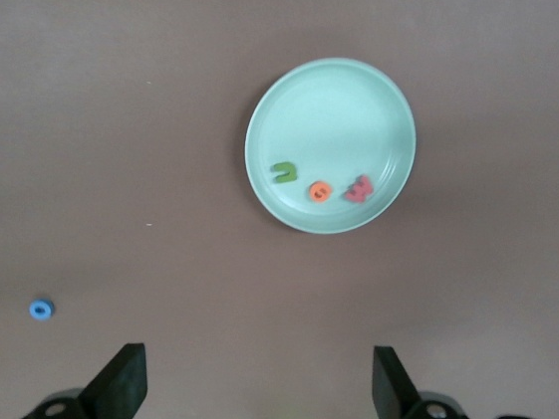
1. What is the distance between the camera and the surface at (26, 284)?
Approximately 0.475 m.
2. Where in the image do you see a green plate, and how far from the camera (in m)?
(330, 113), 0.446 m
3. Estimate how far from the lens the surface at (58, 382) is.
Somewhere near 0.525 m.
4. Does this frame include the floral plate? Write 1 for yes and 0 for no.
0
